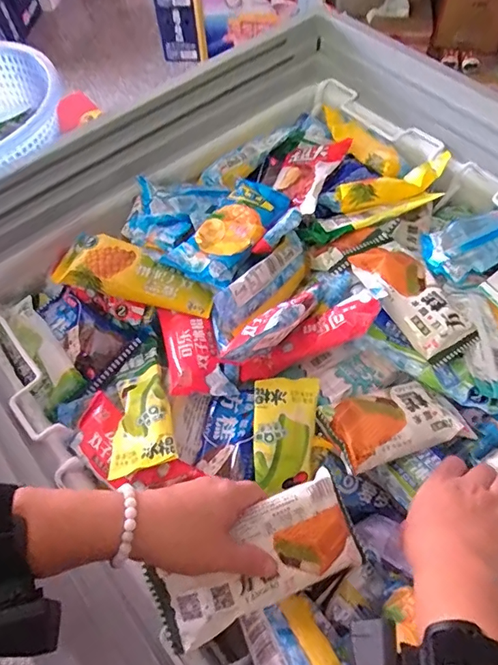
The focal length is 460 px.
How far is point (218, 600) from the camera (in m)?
0.368
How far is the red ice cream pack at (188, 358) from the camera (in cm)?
54.4
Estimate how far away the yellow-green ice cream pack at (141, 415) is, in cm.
49.6
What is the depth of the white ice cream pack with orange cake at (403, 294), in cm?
56.0
